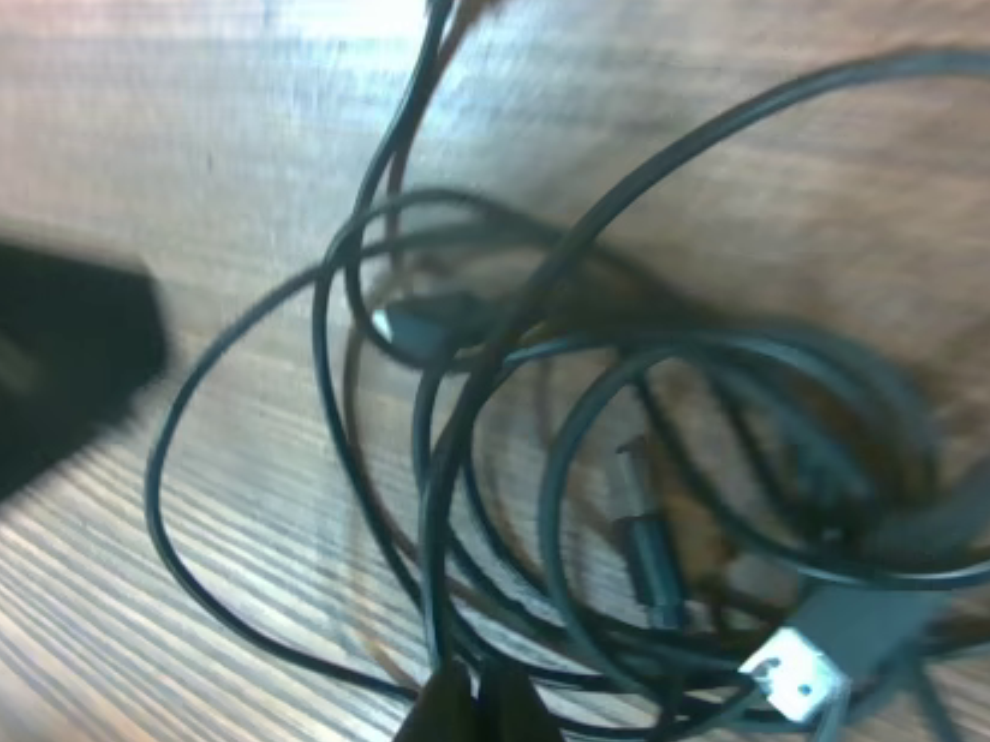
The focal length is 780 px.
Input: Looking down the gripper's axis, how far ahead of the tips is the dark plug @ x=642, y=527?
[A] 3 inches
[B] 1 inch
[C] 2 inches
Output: [C]
